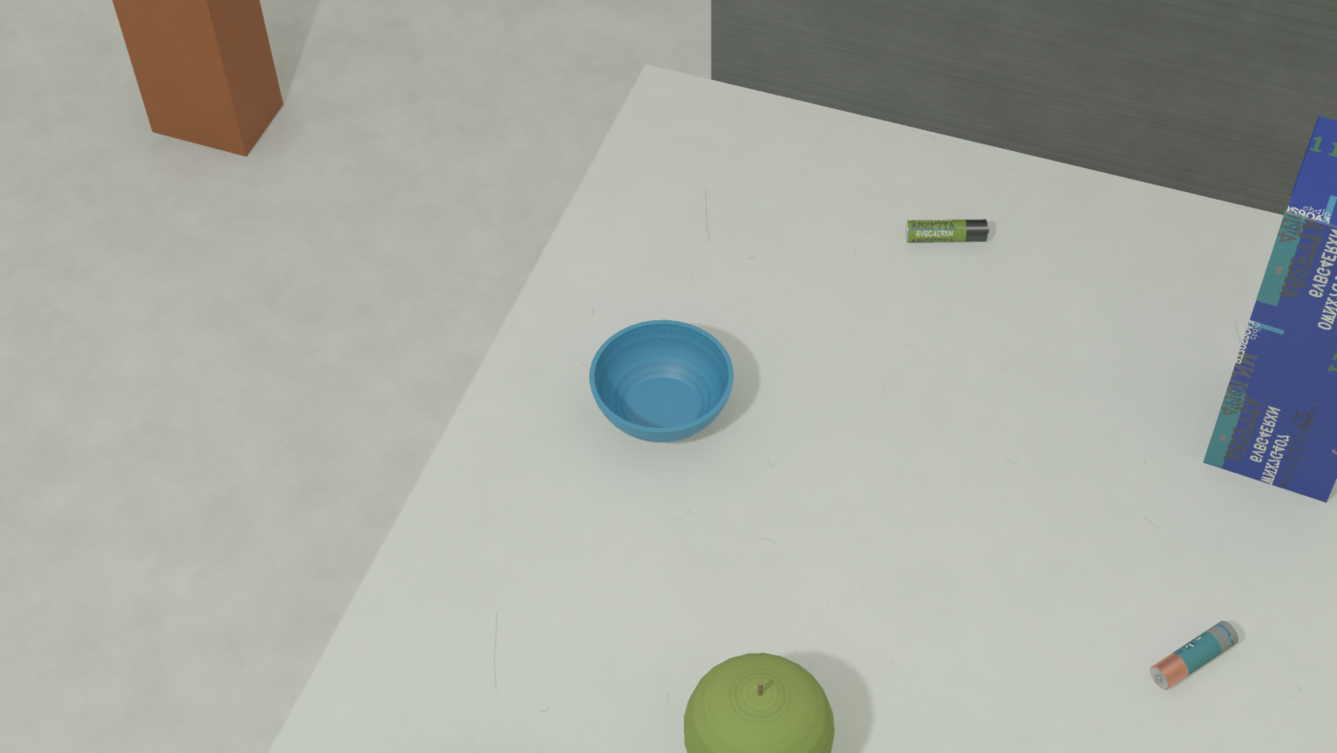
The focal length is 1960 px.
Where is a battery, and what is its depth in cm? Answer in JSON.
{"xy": [946, 230], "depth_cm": 123.0}
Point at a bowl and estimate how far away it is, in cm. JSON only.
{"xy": [661, 379], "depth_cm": 116.9}
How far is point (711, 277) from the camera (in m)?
1.225
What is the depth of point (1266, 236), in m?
1.239
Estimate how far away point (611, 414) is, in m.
1.117
